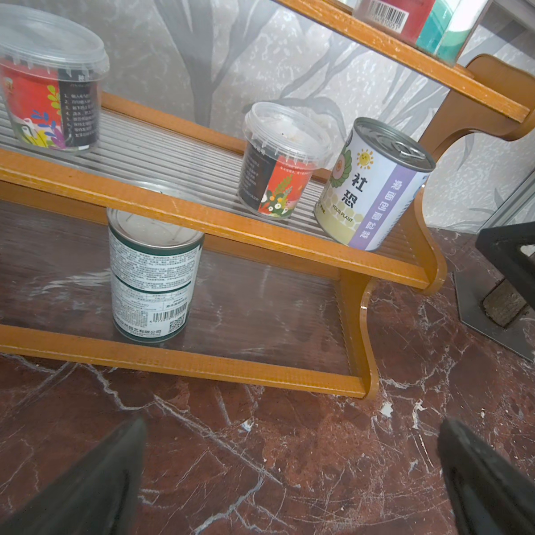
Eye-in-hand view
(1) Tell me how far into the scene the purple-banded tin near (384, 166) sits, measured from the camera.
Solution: 0.224 meters
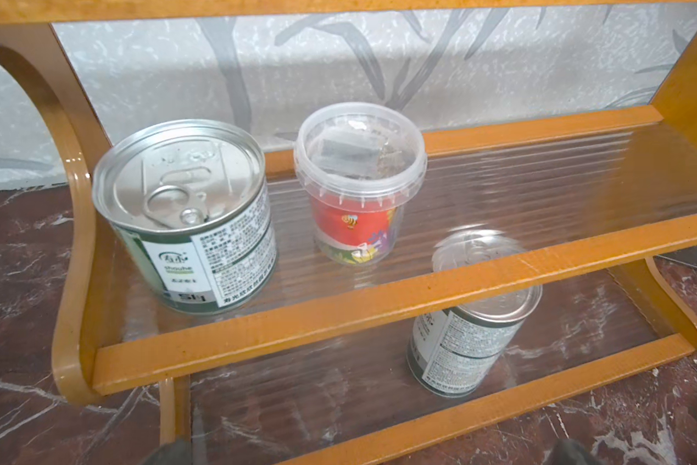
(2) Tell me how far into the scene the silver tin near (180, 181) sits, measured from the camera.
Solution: 0.171 meters
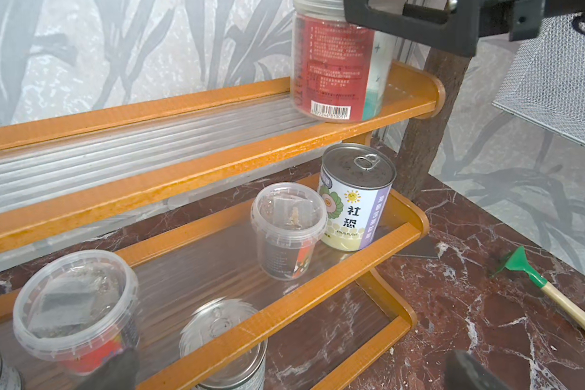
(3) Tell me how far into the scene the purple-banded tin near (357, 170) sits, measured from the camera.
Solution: 0.317 meters
